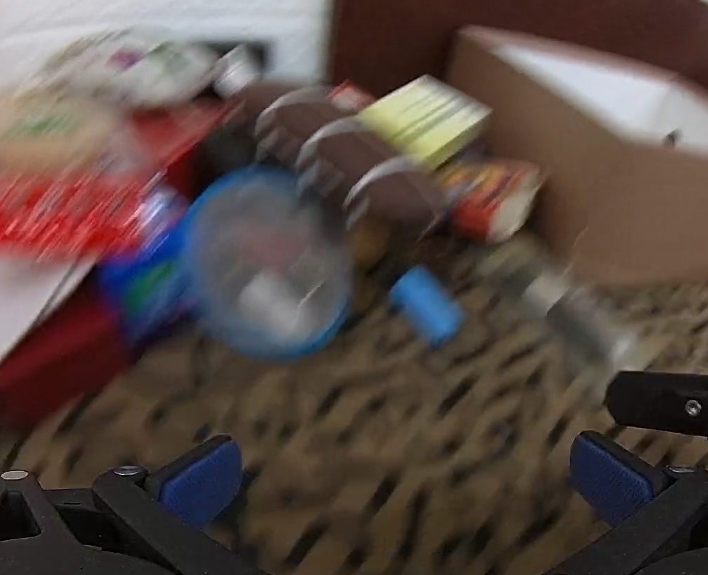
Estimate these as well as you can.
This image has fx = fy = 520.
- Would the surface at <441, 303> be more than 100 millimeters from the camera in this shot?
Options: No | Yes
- Yes
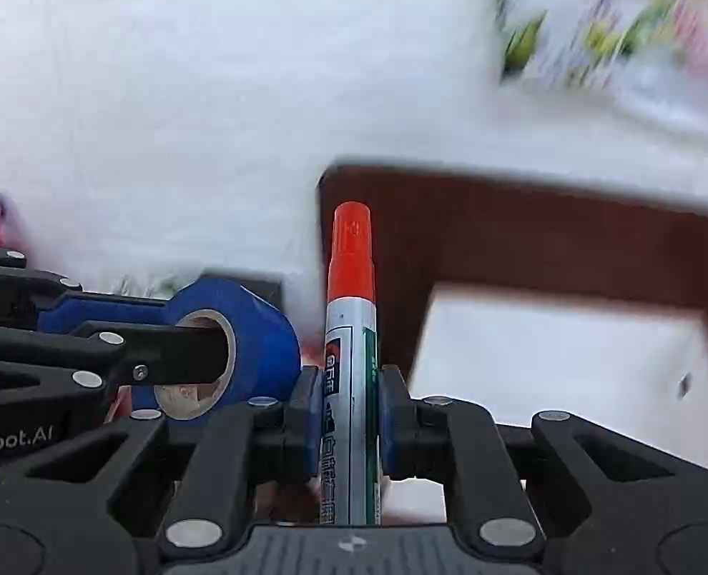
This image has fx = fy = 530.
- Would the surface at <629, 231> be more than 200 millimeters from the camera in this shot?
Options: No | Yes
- Yes
